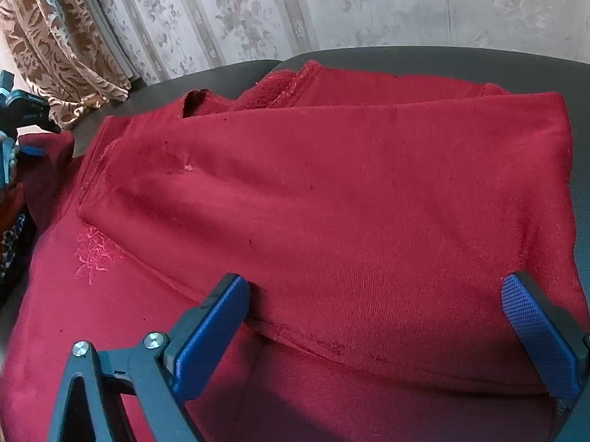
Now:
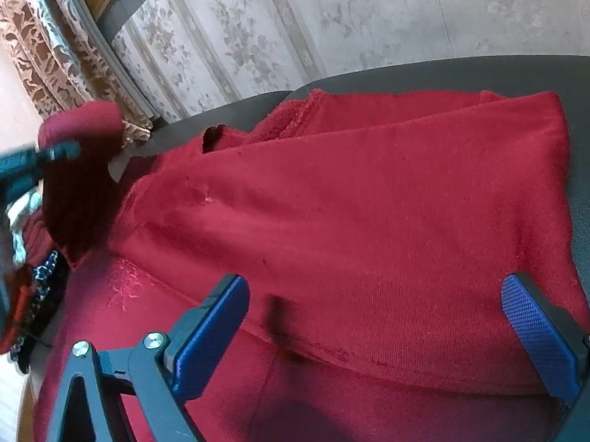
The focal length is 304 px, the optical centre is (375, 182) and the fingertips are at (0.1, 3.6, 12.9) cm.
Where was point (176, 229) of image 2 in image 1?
[151, 198]
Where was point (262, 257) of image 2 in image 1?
[247, 236]
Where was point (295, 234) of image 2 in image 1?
[283, 213]
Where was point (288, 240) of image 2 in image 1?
[276, 219]
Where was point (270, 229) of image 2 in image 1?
[256, 205]
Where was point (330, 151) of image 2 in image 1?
[326, 125]
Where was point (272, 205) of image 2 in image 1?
[259, 179]
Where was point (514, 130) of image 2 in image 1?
[519, 126]
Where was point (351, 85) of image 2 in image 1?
[347, 61]
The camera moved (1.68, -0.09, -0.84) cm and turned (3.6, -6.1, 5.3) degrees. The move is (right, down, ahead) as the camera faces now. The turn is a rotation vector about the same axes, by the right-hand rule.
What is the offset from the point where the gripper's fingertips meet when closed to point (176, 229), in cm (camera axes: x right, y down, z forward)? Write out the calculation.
Match in image 1: (151, 198)
Lens distortion: too large to triangulate
Depth ≈ 17.7 cm
Right of the camera ≈ -13.9 cm
Down from the camera ≈ 3.2 cm
From the fingertips = (right, down, depth) - fingertips = (-13.9, 3.2, 17.7) - (0.1, 3.6, 12.9) = (-14.0, -0.4, 4.8) cm
Between the fingers? no
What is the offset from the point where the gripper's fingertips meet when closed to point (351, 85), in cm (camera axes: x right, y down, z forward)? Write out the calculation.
Match in image 1: (347, 61)
Lens distortion: too large to triangulate
Depth ≈ 30.7 cm
Right of the camera ≈ -2.6 cm
Down from the camera ≈ -10.2 cm
From the fingertips = (right, down, depth) - fingertips = (-2.6, -10.2, 30.7) - (0.1, 3.6, 12.9) = (-2.7, -13.8, 17.8) cm
Between the fingers? no
